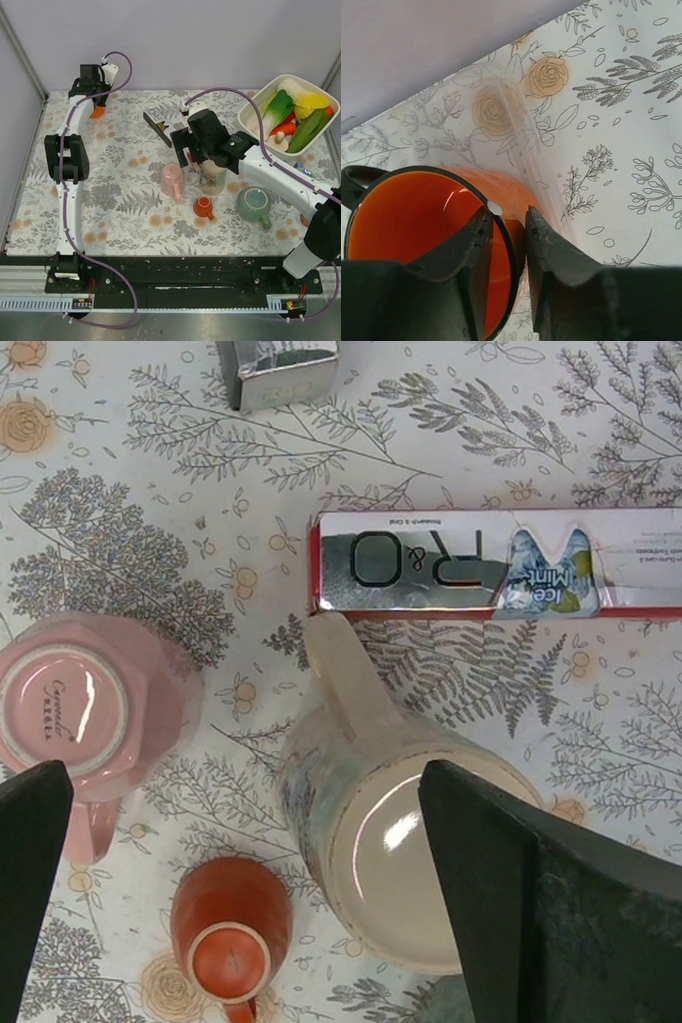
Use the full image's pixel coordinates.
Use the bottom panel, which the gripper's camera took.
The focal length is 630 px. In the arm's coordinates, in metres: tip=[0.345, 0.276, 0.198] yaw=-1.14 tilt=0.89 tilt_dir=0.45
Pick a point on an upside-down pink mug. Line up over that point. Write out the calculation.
Upside-down pink mug: pixel (76, 712)
Spot straight below the gripper: (255, 737)
Error right in the picture ≈ -0.062 m
Error up in the picture ≈ 0.014 m
Picture right, in the arm's axes = (cos(yaw), sin(yaw)) = (cos(-1.14), sin(-1.14)) = (0.418, -0.909)
Picture up, in the arm's axes = (-sin(yaw), cos(yaw)) = (0.909, 0.418)
Move = error right * picture right + error up * picture up = -0.062 * (0.418, -0.909) + 0.014 * (0.909, 0.418) = (-0.013, 0.062) m
New position = tip + move = (0.345, 0.276) + (-0.013, 0.062) = (0.332, 0.338) m
Distance to move = sqrt((-0.013)^2 + 0.062^2) = 0.063 m
Lined up to begin with (within 0.02 m)? 0.063 >= 0.02, so no
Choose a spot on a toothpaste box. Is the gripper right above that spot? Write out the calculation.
Toothpaste box: pixel (515, 563)
Spot straight below the gripper: (255, 737)
Error right in the picture ≈ 0.120 m
Error up in the picture ≈ 0.082 m
Picture right, in the arm's axes = (cos(yaw), sin(yaw)) = (cos(-1.14), sin(-1.14)) = (0.418, -0.909)
Picture up, in the arm's axes = (-sin(yaw), cos(yaw)) = (0.909, 0.418)
Move = error right * picture right + error up * picture up = 0.120 * (0.418, -0.909) + 0.082 * (0.909, 0.418) = (0.125, -0.075) m
New position = tip + move = (0.345, 0.276) + (0.125, -0.075) = (0.470, 0.201) m
Distance to move = sqrt(0.125^2 + (-0.075)^2) = 0.146 m
Lined up (within 0.02 m)? 0.146 >= 0.02, so no
